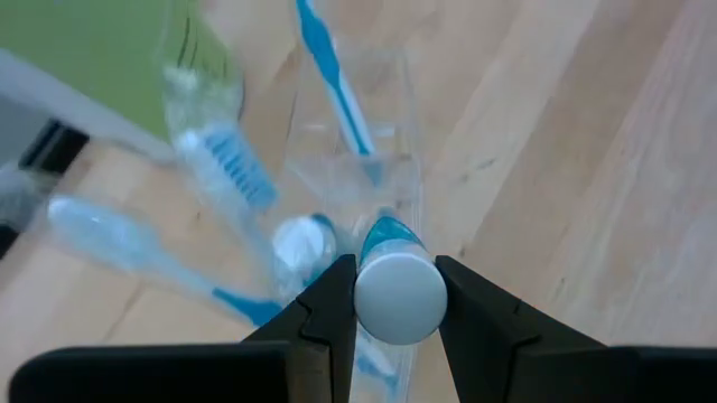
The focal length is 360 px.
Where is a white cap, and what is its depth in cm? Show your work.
Location: (399, 291)
Edge pixels: (400, 252), (400, 344)
Size in the image = 344 - 252 = 92 px
Real size ≈ 2.2 cm
Depth = focal length · real size / size in the image = 360 · 2.2 / 92 = 8.6 cm
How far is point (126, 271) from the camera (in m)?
0.264
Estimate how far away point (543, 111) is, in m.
0.244
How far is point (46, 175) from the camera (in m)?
0.280
